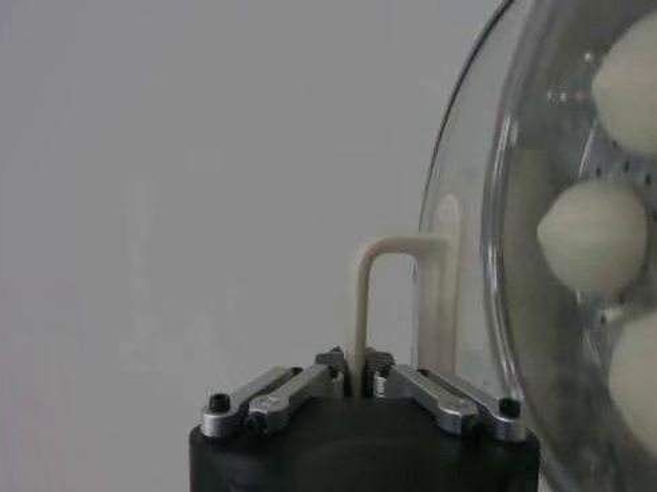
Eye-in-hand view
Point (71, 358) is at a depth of 55 centimeters.
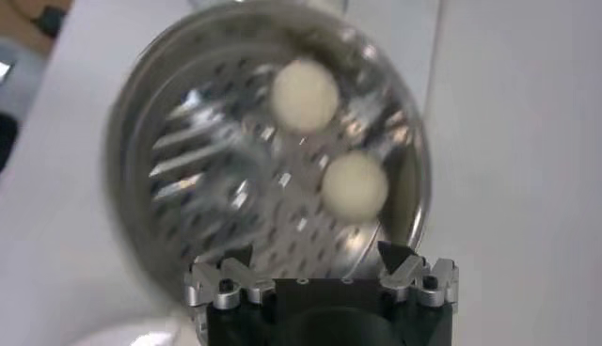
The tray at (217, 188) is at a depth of 31 centimeters.
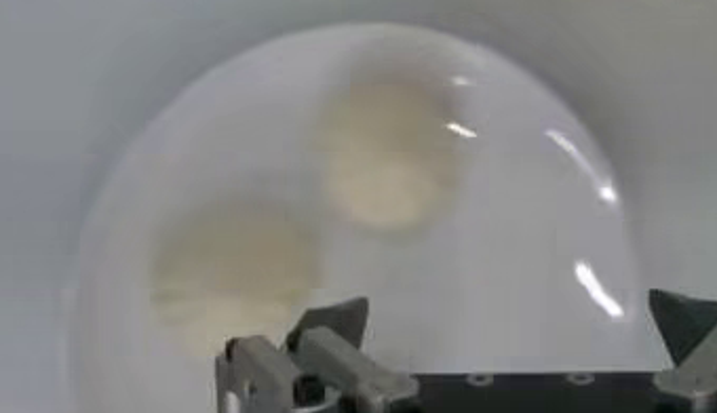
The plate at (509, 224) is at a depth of 42 centimeters.
